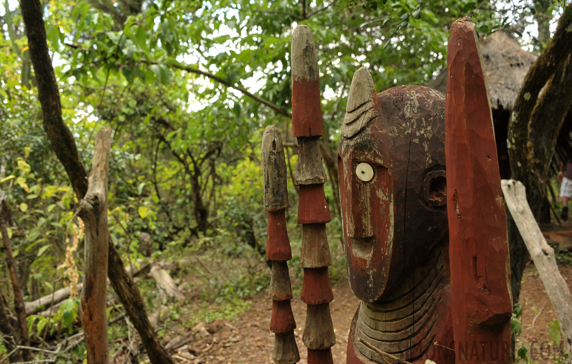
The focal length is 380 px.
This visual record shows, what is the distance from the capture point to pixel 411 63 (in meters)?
5.32

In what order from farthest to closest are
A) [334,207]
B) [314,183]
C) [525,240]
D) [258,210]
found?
[258,210]
[334,207]
[525,240]
[314,183]

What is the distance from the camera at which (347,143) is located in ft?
4.32

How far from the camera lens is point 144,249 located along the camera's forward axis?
711cm

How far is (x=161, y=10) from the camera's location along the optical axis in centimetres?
322

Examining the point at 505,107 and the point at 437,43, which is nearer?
the point at 437,43

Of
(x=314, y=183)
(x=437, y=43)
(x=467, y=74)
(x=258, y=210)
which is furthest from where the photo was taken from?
(x=258, y=210)

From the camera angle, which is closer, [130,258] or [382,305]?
[382,305]

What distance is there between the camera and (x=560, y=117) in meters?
2.42

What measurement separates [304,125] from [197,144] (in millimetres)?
6440

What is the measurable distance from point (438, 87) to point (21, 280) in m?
6.10

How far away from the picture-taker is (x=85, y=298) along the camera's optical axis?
239 centimetres

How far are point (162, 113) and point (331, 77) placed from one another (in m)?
4.83

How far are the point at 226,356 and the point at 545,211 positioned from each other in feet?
20.3

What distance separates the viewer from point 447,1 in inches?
136

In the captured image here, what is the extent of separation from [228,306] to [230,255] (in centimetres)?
114

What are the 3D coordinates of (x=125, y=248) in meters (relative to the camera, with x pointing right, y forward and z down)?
(-1.84, 4.35, 0.77)

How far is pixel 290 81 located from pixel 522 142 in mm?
2113

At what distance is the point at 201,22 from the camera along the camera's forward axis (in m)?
3.54

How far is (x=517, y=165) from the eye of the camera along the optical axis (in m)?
2.59

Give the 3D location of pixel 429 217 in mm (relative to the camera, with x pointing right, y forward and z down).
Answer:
(456, 1210, 113)

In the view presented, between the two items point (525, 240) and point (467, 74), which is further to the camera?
point (525, 240)

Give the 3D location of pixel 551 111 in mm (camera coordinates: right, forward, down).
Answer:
(1682, 2406, -448)
